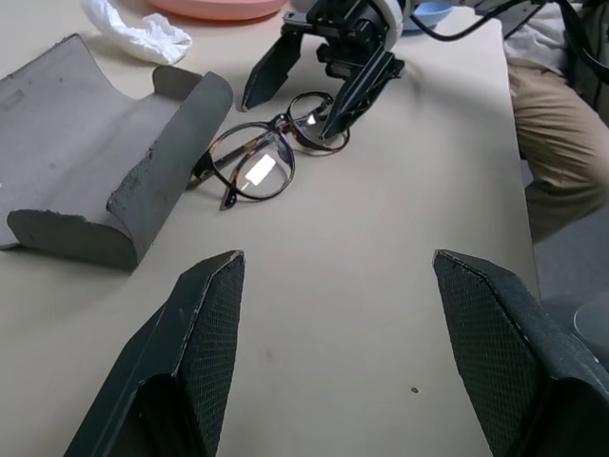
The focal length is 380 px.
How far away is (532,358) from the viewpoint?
2.37 inches

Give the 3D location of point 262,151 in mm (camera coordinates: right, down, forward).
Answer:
(-28, -54, 255)

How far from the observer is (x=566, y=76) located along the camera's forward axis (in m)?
0.977

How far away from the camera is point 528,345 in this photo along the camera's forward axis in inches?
2.43

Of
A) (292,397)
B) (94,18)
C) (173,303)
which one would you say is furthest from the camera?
(94,18)

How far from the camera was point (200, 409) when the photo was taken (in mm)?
65

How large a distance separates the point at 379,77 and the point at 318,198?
103 mm

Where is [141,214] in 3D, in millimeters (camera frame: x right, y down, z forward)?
(-74, -8, 171)

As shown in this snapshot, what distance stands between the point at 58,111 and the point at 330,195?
185 mm

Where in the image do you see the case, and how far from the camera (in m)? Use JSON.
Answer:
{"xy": [90, 167], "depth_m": 0.226}

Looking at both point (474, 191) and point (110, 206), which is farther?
point (474, 191)

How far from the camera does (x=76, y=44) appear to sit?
0.803 ft

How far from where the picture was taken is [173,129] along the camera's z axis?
206 millimetres

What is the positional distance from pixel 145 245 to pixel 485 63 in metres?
0.403

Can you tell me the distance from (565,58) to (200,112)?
110.2 centimetres

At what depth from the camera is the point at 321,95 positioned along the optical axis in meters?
0.311

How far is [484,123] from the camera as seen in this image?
31.7 cm

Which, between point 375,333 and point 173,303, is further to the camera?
point 375,333
